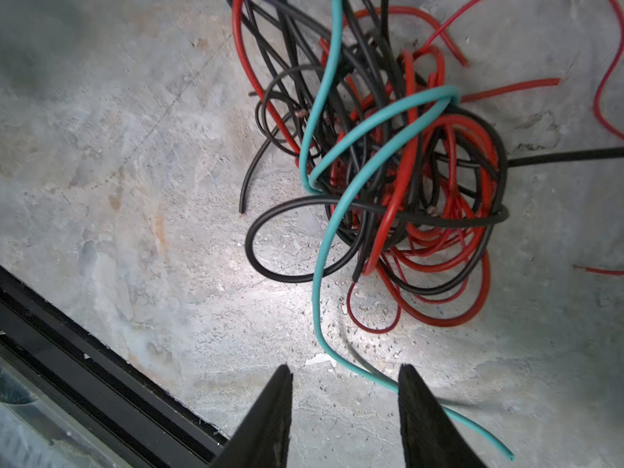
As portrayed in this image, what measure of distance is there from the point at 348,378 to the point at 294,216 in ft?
0.34

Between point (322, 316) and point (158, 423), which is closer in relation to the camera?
point (322, 316)

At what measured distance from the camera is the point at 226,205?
186mm

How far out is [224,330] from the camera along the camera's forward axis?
0.624 ft

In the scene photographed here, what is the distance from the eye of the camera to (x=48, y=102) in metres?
0.23

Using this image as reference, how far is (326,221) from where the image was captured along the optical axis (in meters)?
0.16

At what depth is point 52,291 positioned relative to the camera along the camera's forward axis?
9.27 inches

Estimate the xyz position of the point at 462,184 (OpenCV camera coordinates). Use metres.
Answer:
(0.086, -0.026, 0.140)

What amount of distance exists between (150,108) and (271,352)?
18.0 centimetres

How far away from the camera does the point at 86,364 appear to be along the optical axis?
0.748 feet

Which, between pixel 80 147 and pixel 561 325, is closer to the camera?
pixel 561 325

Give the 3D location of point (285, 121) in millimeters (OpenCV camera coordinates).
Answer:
(-15, -65, 166)

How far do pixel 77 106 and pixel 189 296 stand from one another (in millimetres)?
159

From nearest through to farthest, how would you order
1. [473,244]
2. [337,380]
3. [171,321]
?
1. [473,244]
2. [337,380]
3. [171,321]

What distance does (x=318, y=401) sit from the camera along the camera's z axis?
17.2 cm

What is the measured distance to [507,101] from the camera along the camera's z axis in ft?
0.43

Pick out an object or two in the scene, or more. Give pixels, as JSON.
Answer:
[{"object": "teal wire", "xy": [324, 250]}]

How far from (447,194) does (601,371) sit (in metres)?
0.12
